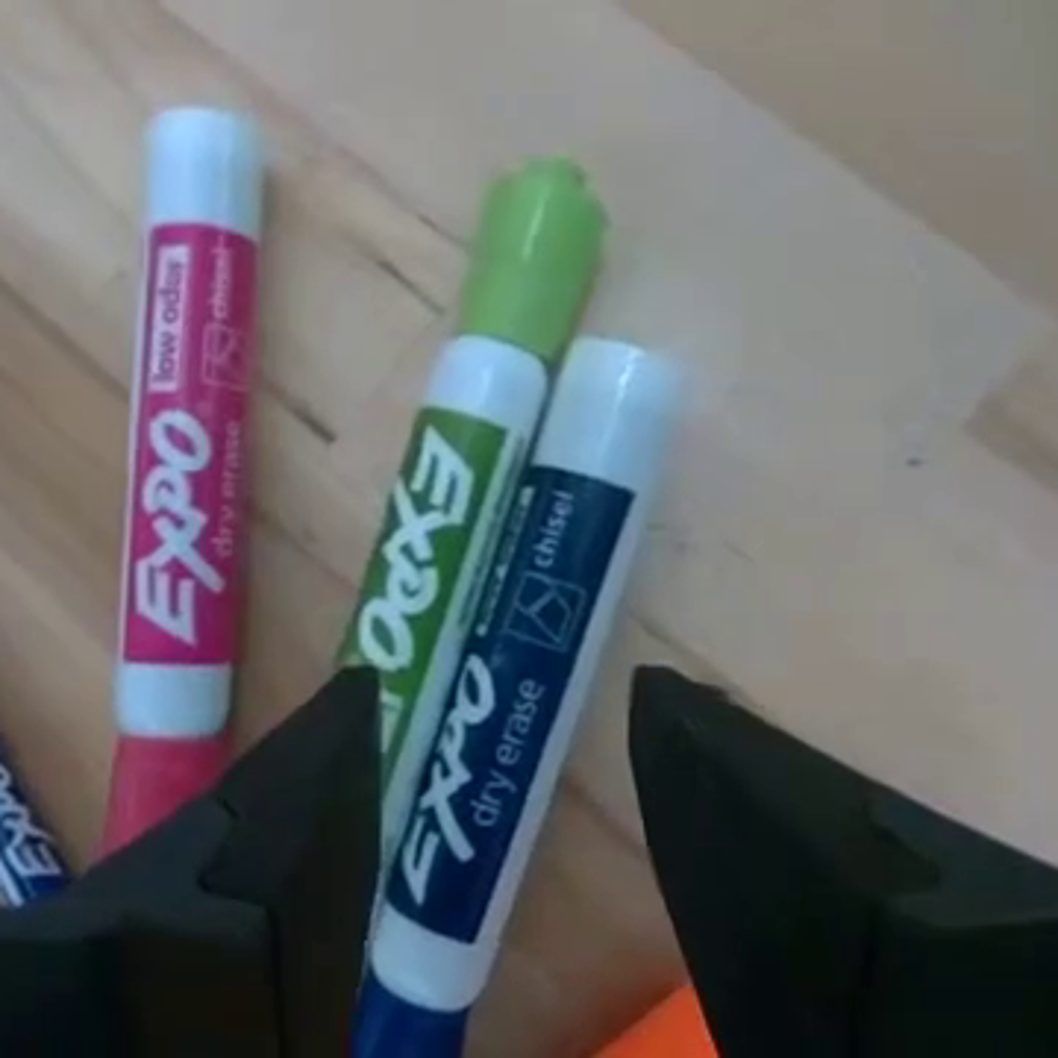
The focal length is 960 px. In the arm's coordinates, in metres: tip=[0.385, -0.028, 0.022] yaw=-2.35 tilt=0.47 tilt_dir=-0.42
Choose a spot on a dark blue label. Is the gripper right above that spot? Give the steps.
Dark blue label: pixel (559, 545)
Going straight down, the gripper lands at: (518, 684)
Offset right in the image ~ 0.005 m
Offset up in the image ~ 0.019 m
Image right, in the arm's axes = (cos(yaw), sin(yaw)) = (cos(-2.35), sin(-2.35)) = (-0.703, -0.711)
Image up, in the arm's axes = (-sin(yaw), cos(yaw)) = (0.711, -0.703)
Move = offset right * image right + offset up * image up = 0.005 * (-0.703, -0.711) + 0.019 * (0.711, -0.703) = (0.010, -0.017) m
Target = tip + move = (0.385, -0.028) + (0.010, -0.017) = (0.395, -0.045) m
Distance to move = sqrt(0.010**2 + (-0.017)**2) = 0.01972 m
Lined up (within 0.02 m)? 0.01972 < 0.02, so yes
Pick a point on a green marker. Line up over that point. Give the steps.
Green marker: pixel (545, 218)
Going straight down, the gripper lands at: (518, 684)
Offset right in the image ~ 0.004 m
Offset up in the image ~ 0.064 m
Image right, in the arm's axes = (cos(yaw), sin(yaw)) = (cos(-2.35), sin(-2.35)) = (-0.703, -0.711)
Image up, in the arm's axes = (-sin(yaw), cos(yaw)) = (0.711, -0.703)
Move = offset right * image right + offset up * image up = 0.004 * (-0.703, -0.711) + 0.064 * (0.711, -0.703) = (0.043, -0.048) m
Target = tip + move = (0.385, -0.028) + (0.043, -0.048) = (0.428, -0.076) m
Distance to move = sqrt(0.043**2 + (-0.048)**2) = 0.064 m
Lined up before moving (within 0.02 m)? 0.064 >= 0.02, so no
